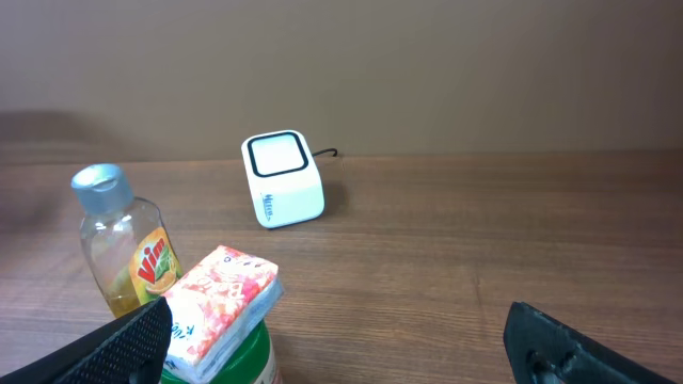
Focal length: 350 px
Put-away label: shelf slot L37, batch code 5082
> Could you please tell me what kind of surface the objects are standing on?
They are on a brown surface that looks like wood.
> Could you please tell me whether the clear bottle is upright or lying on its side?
It is upright.
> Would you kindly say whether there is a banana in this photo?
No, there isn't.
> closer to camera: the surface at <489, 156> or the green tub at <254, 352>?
The green tub at <254, 352> is nearer.
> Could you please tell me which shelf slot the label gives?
The label gives shelf slot L37.
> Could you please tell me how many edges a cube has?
Twelve edges
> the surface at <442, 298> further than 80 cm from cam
no
